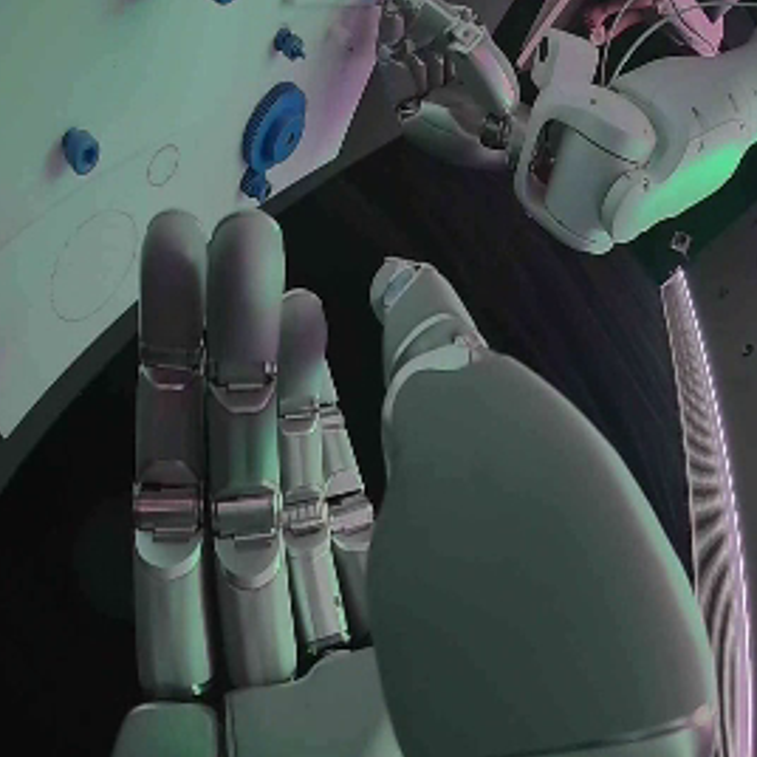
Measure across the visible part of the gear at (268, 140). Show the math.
Physical span ~ 7.9 cm
Opposite edges: (243, 191), (295, 87)
Span in the image = sqrt((295 - 243)**2 + (191 - 87)**2) = 116 px
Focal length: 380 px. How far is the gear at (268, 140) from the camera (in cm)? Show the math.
Depth = focal length * physical span / span in the image = 380 * 7.9 / 116 = 25.9 cm
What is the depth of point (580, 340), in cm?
152.9
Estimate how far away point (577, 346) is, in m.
1.487
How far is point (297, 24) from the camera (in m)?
0.195
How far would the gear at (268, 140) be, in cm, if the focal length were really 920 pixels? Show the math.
Depth = focal length * physical span / span in the image = 920 * 7.9 / 116 = 62.7 cm
